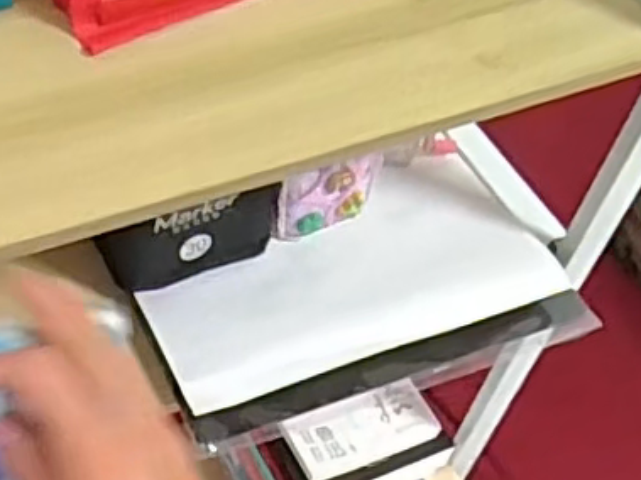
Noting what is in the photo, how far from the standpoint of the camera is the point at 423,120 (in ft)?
1.80

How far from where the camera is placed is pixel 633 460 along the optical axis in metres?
1.14

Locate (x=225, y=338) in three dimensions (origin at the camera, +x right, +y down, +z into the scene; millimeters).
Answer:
(-66, 69, 660)

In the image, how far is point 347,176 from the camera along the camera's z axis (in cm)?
70.4

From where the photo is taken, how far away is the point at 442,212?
75.5 centimetres

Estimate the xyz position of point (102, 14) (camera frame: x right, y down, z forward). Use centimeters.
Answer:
(-12.7, -12.9, 55.5)

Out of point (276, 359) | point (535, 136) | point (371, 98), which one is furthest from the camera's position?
point (535, 136)

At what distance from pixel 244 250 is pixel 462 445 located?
392 mm

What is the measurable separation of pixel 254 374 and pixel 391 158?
0.24 m

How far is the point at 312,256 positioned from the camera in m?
0.71

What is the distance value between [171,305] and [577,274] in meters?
0.32

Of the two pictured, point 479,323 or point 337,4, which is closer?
point 337,4

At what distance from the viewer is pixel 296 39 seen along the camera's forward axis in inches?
22.68

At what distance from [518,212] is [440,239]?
12.0 cm

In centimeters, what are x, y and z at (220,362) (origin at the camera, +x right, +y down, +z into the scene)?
(-6.8, 8.4, 64.5)

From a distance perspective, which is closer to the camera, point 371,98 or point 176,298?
point 371,98

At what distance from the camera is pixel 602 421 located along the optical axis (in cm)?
113.8

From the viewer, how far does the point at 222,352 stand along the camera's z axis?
25.64 inches

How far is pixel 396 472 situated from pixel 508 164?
14.02 inches

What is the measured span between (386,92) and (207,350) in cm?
21.6

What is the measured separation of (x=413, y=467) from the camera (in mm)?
1022

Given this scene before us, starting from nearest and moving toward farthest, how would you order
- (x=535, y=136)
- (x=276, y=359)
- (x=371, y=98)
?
1. (x=371, y=98)
2. (x=276, y=359)
3. (x=535, y=136)
